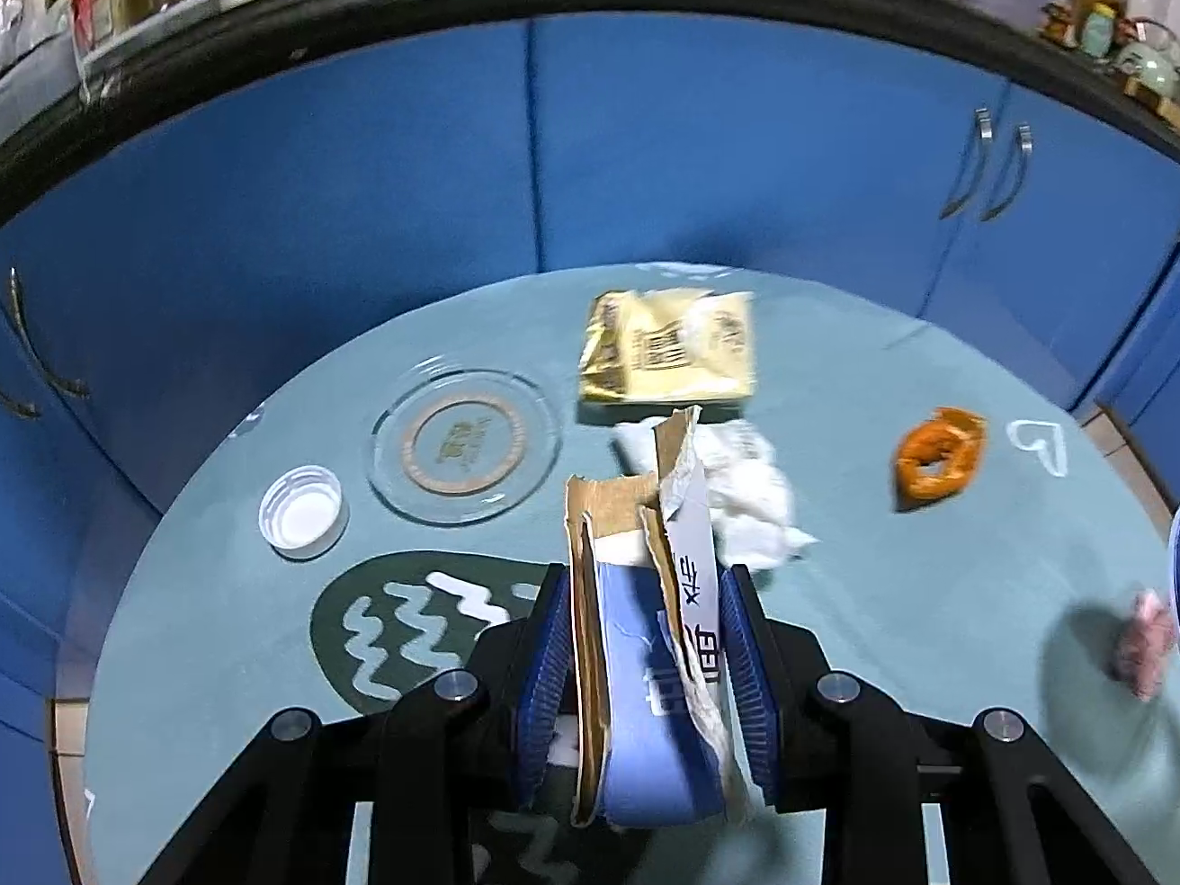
width across the gold snack packet seen at column 661, row 344 - 0.072m
viewer distance to the white bottle cap seen at column 301, row 510 - 0.198m
the white tissue seen at column 751, row 497 distance from viewpoint - 0.191m
